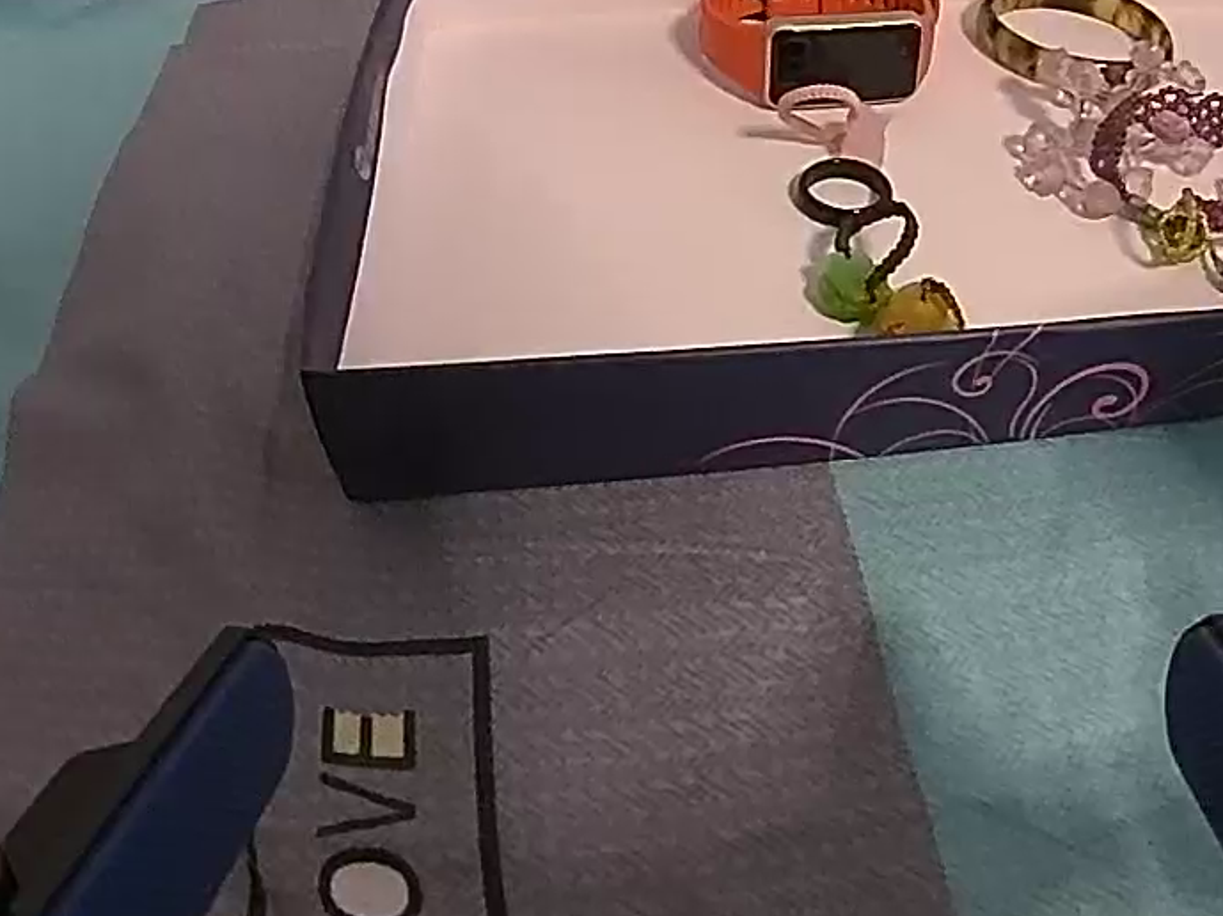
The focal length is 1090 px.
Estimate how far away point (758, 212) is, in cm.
25.1
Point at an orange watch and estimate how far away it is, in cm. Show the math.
Location: (780, 25)
Endpoints: (698, 32), (934, 28)
Size in the image = √((934 - 698)² + (32 - 28)²) = 236 px
True size ≈ 6.2 cm
Distance = focal length × true size / size in the image = 1090 × 6.2 / 236 = 28.6 cm
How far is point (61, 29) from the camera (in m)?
0.340
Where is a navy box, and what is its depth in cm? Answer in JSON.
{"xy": [561, 249], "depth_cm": 23.9}
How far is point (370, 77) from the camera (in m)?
0.246
